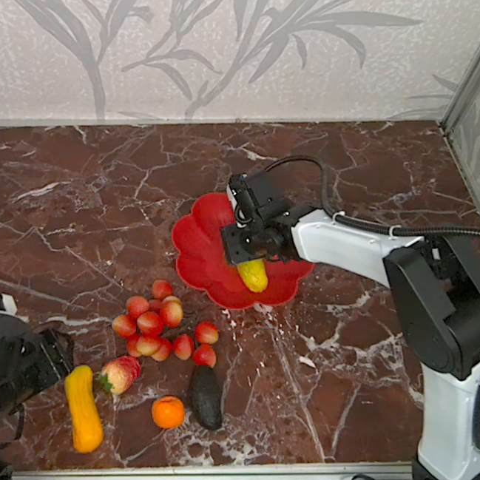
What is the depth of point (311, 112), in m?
1.267
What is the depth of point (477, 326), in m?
0.534
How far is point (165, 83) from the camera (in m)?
1.201
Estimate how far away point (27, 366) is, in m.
0.690
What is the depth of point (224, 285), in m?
0.978
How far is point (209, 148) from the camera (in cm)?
119.6
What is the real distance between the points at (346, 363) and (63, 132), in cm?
74.8
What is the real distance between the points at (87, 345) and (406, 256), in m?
0.563
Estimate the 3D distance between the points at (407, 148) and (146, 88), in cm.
58.8
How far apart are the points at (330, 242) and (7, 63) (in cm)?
79.4
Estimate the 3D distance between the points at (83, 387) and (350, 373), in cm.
43.1
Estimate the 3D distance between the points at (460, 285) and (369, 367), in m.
0.385
